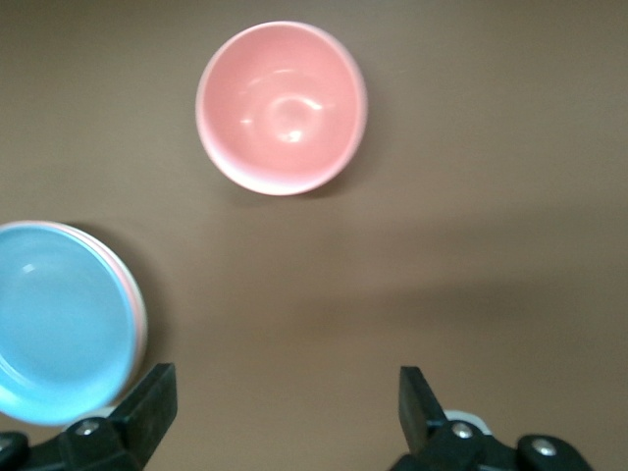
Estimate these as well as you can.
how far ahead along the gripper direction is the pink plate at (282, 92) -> 20 centimetres
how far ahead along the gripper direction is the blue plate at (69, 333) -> 23 centimetres
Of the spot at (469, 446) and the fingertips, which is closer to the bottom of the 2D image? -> The spot at (469, 446)
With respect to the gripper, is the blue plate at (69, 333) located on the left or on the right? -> Left
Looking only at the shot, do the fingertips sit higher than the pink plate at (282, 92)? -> No
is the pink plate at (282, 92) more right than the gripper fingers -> No
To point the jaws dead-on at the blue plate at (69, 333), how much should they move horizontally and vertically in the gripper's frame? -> 25 centimetres to the left, 7 centimetres down
